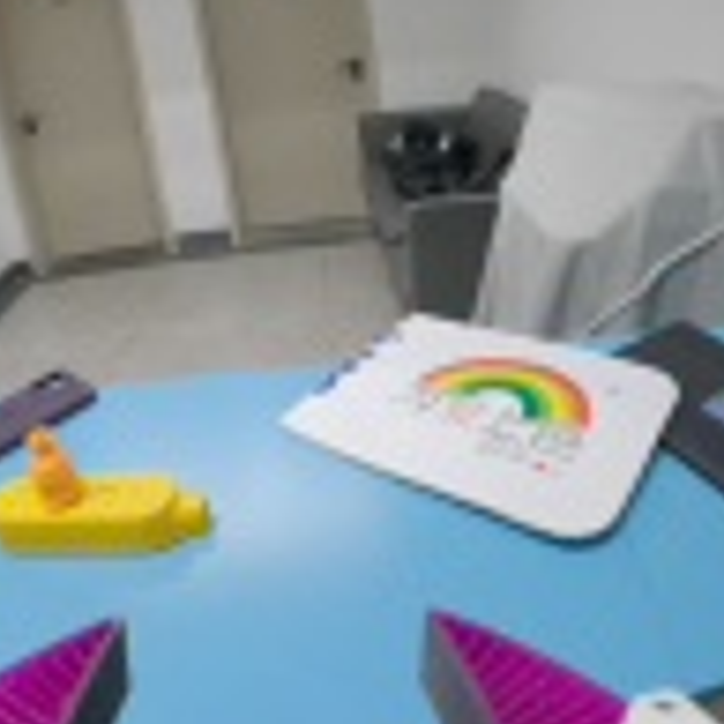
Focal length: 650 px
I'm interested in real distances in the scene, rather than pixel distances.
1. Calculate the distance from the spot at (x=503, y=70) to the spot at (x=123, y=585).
Straight line: 326.2 cm.
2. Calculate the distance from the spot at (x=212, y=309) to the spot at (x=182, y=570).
Straight line: 264.2 cm.
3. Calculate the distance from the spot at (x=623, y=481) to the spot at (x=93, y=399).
Straight line: 47.6 cm.
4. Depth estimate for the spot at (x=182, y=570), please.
Depth: 40.6 cm.
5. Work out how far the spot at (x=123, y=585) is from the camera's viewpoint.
Approximately 39.3 cm.
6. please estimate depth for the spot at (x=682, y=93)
Approximately 100.1 cm.
